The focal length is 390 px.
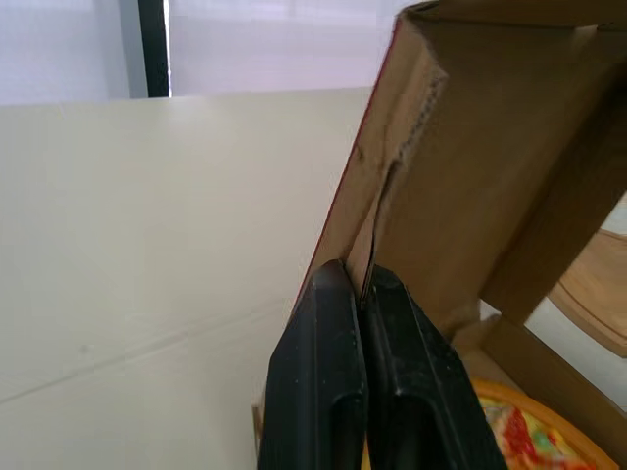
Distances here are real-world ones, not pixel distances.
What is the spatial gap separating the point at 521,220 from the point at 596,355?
157 millimetres

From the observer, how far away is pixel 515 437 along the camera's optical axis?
21.8 cm

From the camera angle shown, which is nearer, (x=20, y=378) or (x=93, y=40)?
(x=20, y=378)

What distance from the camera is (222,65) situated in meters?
0.764

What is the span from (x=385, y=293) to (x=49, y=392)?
22.9 centimetres

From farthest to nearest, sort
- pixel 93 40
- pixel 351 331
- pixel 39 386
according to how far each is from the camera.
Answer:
1. pixel 93 40
2. pixel 39 386
3. pixel 351 331

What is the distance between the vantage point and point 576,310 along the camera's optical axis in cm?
33.0

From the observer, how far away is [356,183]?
0.287ft

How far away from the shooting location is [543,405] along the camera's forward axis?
0.766 ft

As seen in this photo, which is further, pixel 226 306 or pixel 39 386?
pixel 226 306

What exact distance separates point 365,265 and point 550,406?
0.253 m

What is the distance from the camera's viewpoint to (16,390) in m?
0.212

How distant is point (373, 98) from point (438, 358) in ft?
0.167

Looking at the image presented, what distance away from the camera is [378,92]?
0.076 m

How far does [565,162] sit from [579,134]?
17 millimetres

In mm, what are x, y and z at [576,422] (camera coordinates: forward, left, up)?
(240, -165, -118)

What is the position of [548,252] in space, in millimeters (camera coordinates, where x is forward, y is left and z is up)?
(239, -145, -11)

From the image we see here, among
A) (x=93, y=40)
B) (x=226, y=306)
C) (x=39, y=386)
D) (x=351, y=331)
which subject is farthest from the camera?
(x=93, y=40)

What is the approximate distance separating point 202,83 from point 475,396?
0.812 m

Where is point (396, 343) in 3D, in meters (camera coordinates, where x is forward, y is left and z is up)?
(0.064, -0.013, -0.018)

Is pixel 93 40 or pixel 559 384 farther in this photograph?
pixel 93 40

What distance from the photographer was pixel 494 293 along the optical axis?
0.266m

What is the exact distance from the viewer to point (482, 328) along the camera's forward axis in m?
0.279
